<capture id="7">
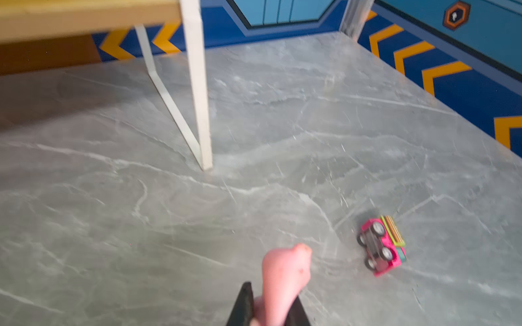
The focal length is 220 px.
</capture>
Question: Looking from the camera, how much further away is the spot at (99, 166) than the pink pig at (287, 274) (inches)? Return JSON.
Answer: {"result_in": 6.7}

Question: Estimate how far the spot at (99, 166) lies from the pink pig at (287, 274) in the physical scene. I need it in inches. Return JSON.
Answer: {"result_in": 10.0}

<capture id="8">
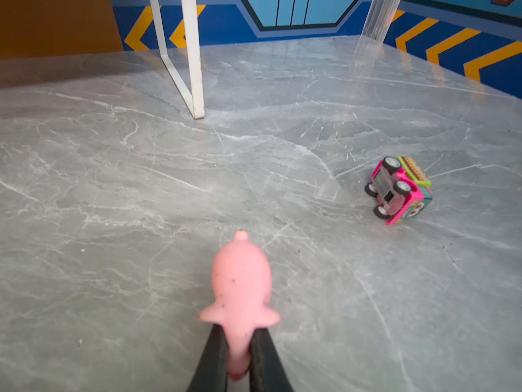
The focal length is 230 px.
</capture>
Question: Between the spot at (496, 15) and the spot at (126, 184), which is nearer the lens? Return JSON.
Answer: {"result": "spot at (126, 184)"}

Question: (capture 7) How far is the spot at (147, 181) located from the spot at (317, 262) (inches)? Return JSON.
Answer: {"result_in": 7.6}

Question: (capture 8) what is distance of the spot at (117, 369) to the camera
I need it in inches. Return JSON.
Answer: {"result_in": 4.0}

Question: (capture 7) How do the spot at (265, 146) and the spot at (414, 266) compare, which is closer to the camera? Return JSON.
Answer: {"result": "spot at (414, 266)"}

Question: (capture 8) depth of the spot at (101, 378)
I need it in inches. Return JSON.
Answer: {"result_in": 3.9}

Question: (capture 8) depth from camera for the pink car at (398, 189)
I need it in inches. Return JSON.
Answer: {"result_in": 6.5}

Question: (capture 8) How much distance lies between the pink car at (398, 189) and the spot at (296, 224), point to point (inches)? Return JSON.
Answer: {"result_in": 2.9}

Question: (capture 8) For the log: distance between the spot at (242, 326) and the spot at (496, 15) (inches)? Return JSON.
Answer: {"result_in": 24.6}

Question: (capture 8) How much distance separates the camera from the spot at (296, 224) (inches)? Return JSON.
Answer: {"result_in": 6.7}

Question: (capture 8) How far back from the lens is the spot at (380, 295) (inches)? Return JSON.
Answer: {"result_in": 5.6}

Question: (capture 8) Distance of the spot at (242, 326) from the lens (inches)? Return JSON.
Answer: {"result_in": 3.0}

